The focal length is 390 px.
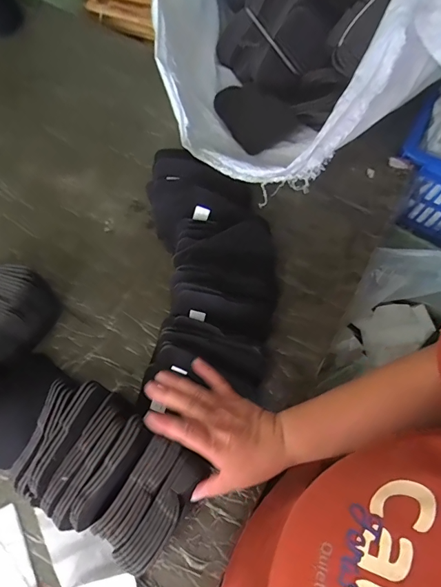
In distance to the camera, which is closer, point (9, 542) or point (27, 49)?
point (9, 542)

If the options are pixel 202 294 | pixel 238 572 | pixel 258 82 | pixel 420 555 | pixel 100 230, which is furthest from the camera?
pixel 258 82

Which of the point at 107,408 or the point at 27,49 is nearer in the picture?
the point at 107,408

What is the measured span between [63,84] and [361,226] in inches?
22.97

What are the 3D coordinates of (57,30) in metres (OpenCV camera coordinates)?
(-0.314, -0.501, 0.783)

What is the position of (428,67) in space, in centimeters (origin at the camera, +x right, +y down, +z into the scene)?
(27.4, -29.8, 58.1)

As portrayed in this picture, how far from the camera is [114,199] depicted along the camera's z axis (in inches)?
26.25

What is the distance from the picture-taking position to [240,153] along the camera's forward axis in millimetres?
691

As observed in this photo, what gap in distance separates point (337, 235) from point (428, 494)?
1.649ft

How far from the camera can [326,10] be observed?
75.9 cm

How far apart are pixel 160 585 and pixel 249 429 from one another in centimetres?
22.9

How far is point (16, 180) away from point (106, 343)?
33.7cm

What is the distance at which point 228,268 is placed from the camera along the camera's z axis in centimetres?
54.7

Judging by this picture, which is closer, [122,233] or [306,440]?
[306,440]

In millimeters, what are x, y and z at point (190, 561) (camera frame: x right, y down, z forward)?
(-36, 326, 448)

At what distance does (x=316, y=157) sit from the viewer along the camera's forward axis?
0.600 m

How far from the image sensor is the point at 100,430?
1.410ft

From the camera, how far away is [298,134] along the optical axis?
731 millimetres

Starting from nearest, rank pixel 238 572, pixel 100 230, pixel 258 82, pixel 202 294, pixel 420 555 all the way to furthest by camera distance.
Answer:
1. pixel 420 555
2. pixel 238 572
3. pixel 202 294
4. pixel 100 230
5. pixel 258 82

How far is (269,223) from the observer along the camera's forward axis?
0.641 m

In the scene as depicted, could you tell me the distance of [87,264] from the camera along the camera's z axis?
2.027 ft

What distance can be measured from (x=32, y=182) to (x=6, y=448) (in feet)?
1.442

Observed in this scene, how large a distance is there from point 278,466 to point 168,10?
0.713 metres
